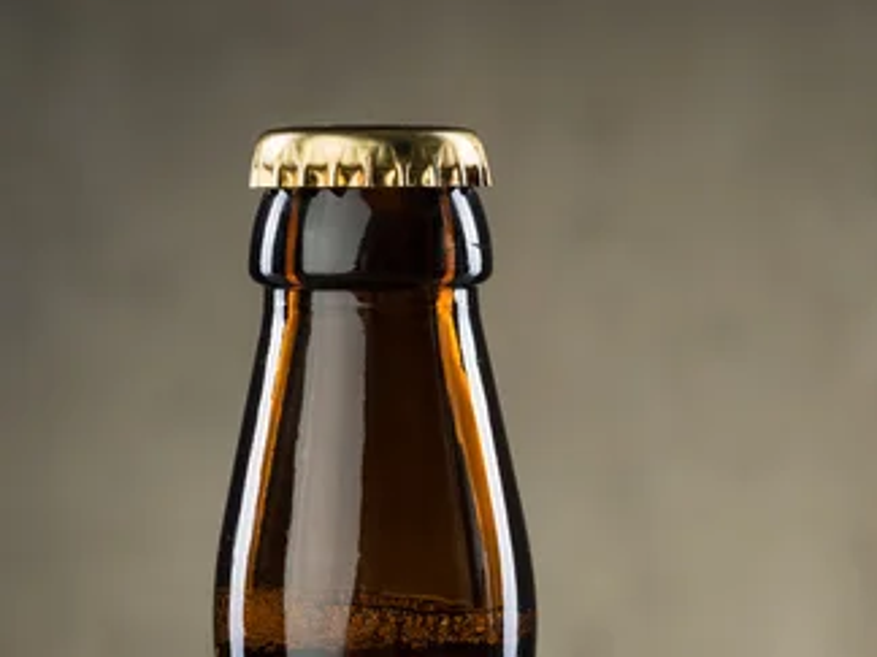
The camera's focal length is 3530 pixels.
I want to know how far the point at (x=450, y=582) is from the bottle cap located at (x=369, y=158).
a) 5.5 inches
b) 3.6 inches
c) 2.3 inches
c
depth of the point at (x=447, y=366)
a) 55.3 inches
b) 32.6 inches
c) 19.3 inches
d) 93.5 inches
c
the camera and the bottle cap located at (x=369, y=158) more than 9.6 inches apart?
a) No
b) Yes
b
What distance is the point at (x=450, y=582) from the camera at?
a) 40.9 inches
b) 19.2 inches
b
